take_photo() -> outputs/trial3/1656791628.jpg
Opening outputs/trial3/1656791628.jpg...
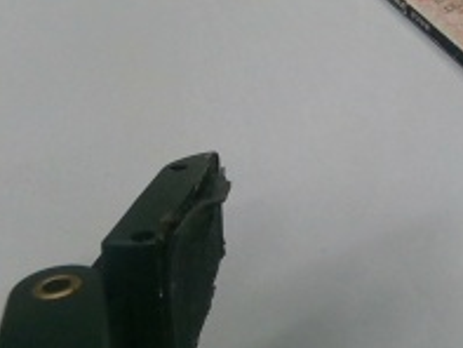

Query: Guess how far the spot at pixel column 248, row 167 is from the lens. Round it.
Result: The depth is 0.16 metres.
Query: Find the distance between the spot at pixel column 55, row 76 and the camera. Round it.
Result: I'd estimate 0.19 metres.
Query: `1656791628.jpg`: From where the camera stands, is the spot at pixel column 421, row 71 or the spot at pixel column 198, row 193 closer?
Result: The nearer one is the spot at pixel column 198, row 193.
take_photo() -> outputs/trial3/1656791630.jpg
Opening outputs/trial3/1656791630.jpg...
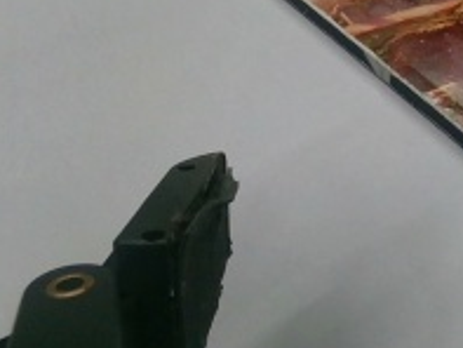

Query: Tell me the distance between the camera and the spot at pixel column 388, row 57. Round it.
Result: Approximately 0.17 metres.
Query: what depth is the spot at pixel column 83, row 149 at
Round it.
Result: 0.16 metres or so.
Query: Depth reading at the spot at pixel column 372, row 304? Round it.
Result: Maybe 0.13 metres.
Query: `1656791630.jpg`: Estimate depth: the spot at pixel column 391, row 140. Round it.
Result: Looks like 0.16 metres.
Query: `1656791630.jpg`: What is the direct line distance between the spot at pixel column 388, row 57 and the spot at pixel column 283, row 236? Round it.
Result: About 0.08 metres apart.
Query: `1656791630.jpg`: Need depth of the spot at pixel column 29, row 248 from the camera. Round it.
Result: I'd estimate 0.14 metres.
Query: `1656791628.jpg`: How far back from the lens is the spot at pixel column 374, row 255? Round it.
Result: About 0.14 metres.
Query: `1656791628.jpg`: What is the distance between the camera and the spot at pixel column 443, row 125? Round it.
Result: I'd say 0.17 metres.
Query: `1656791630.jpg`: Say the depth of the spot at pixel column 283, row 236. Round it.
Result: Approximately 0.14 metres.
